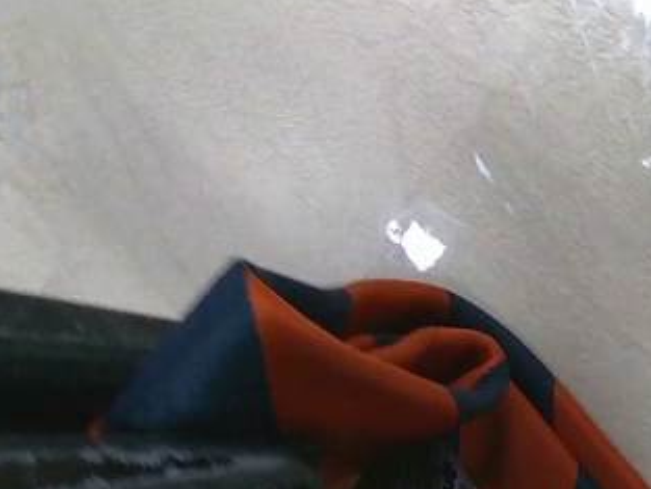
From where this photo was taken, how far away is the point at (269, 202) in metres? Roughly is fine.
Its depth is about 0.17 metres.
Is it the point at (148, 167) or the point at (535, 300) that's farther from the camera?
The point at (148, 167) sits farther back.
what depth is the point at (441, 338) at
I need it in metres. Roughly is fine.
It's about 0.13 metres away.
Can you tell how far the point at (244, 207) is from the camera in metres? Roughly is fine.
Roughly 0.18 metres.
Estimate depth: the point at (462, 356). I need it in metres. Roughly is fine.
The point at (462, 356) sits about 0.13 metres away.
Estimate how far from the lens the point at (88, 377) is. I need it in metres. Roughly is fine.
Its depth is about 0.09 metres.
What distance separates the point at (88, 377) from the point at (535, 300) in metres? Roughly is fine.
My estimate is 0.08 metres.
